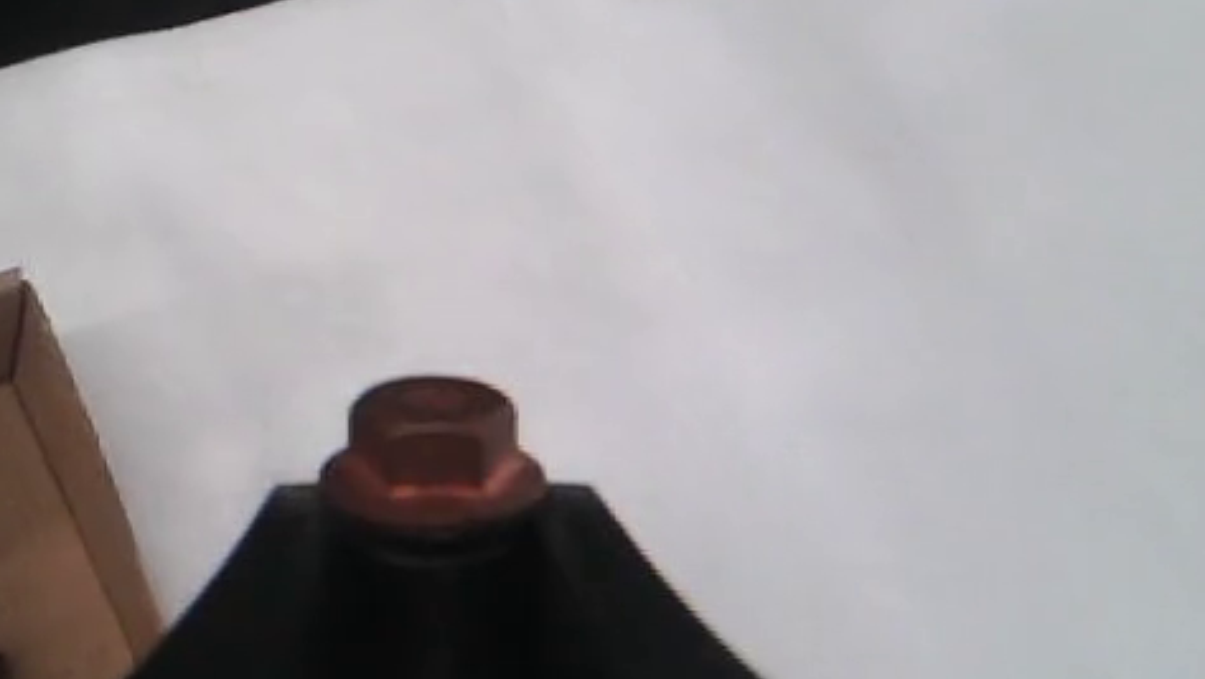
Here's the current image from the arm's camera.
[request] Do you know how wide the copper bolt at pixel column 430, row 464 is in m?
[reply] 0.017 metres
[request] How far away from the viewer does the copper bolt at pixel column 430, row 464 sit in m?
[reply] 0.107 metres
